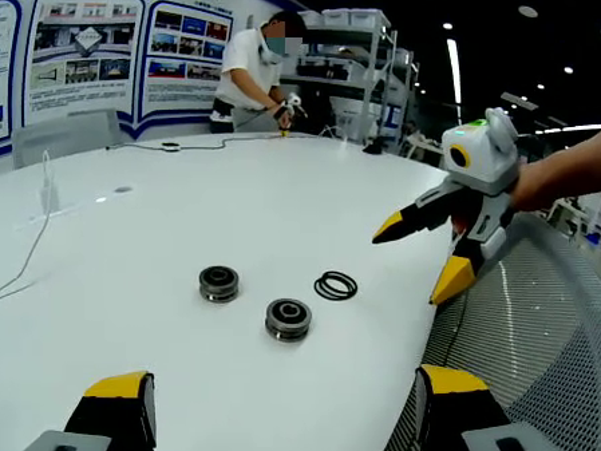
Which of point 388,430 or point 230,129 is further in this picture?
point 230,129

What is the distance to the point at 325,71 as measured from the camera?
2.390 meters

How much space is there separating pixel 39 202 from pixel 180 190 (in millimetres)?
316

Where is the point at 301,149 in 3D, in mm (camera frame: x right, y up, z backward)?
(8, 335, -1219)

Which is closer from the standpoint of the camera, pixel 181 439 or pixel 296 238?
pixel 181 439

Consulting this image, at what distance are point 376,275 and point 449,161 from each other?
17.5 centimetres

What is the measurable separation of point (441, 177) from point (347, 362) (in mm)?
1271

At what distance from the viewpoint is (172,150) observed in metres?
0.909

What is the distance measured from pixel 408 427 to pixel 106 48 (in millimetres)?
2486

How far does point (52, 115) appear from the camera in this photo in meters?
1.316

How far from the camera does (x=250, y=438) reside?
0.149 metres

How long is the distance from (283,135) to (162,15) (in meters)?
1.624

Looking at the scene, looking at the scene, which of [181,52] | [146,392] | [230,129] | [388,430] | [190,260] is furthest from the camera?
[181,52]

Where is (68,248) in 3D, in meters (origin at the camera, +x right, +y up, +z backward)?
(-0.319, -0.026, -0.297)

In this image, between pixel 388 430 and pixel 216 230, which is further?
pixel 216 230

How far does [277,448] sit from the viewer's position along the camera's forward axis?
0.473ft

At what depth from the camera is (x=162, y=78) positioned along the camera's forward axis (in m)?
2.011

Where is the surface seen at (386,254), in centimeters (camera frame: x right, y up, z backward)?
(13.2, -4.4, -42.2)

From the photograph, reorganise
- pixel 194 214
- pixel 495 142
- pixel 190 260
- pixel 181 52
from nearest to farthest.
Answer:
pixel 495 142
pixel 190 260
pixel 194 214
pixel 181 52

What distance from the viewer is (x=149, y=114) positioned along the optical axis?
2.063 m

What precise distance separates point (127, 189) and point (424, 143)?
5.514 metres

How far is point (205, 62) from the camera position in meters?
2.309

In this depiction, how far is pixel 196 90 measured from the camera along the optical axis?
2372 mm
